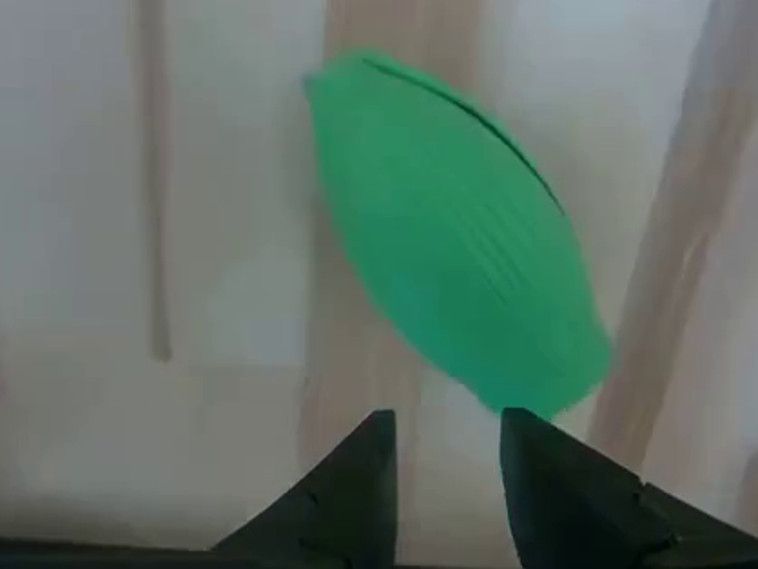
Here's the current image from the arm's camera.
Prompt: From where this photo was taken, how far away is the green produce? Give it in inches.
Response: 4.7 inches

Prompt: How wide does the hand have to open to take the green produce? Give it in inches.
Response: 1.8 inches

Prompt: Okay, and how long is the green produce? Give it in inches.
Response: 3.5 inches

